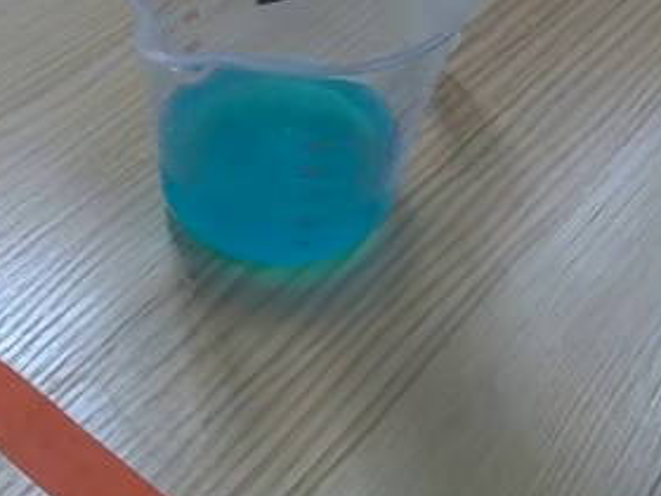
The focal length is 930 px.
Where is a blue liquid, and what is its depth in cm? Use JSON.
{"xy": [277, 168], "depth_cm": 25.6}
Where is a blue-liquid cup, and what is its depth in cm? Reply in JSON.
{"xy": [289, 102], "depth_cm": 23.8}
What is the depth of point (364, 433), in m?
0.258
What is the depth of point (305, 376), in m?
0.268
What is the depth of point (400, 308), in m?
0.284
